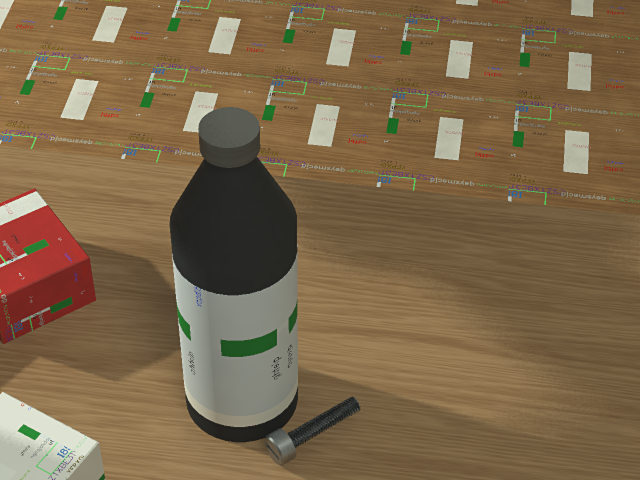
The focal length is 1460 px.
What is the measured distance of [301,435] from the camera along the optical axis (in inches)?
32.69

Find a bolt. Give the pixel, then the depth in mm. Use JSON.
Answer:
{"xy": [322, 422], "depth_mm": 837}

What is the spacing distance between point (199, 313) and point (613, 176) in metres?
1.26

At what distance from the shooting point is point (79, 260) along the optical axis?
885mm

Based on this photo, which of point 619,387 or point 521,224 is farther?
point 521,224

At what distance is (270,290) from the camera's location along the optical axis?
0.76 m

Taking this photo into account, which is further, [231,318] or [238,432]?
[238,432]

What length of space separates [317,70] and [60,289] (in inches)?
48.56

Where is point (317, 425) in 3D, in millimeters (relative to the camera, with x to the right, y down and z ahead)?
(-1, 106, 835)

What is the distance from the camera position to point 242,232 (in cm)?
72.9

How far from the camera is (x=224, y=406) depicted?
81.9 cm

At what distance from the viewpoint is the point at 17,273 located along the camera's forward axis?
87.7 centimetres

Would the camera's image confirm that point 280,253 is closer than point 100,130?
Yes

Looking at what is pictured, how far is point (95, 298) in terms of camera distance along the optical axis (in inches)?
35.98

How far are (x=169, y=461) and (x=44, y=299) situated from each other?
13.3cm

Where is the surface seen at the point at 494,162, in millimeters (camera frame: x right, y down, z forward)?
(234, -104, 1953)

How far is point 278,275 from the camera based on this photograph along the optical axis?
2.473 feet

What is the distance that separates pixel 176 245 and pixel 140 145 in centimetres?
124.1
